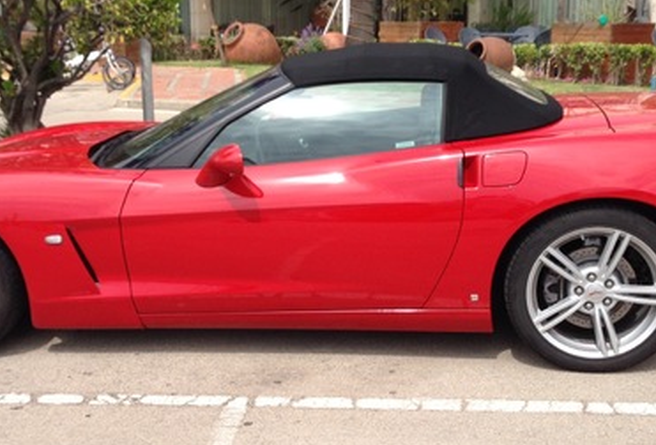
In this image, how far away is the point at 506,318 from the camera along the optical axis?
5025 mm

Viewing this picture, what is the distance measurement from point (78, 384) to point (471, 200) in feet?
6.05

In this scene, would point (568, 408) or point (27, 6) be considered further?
point (27, 6)

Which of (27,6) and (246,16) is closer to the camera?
(27,6)

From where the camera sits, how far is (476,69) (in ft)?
15.2

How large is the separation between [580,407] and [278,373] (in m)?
1.27

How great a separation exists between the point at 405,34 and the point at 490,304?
16.6 m

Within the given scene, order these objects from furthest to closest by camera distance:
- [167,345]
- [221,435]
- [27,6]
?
1. [27,6]
2. [167,345]
3. [221,435]

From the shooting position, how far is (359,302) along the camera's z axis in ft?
14.8

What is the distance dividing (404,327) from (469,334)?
1.82ft

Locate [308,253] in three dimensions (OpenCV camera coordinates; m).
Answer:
(-0.08, 0.13, 4.44)

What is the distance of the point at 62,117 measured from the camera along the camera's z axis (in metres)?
14.4

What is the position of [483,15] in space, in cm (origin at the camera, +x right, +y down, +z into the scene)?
(375, -501, 2517)

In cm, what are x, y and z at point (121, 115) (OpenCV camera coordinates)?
(-301, -155, 1508)

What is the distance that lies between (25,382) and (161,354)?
2.06 feet

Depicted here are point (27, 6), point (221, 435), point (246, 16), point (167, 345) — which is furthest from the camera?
point (246, 16)

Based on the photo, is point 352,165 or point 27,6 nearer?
point 352,165

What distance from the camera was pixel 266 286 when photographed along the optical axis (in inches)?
177

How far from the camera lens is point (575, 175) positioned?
4322 millimetres

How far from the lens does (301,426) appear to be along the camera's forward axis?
13.2 feet

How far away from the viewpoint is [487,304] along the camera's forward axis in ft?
14.7

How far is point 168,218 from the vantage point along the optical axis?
4461mm

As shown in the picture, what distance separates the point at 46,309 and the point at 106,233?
46cm
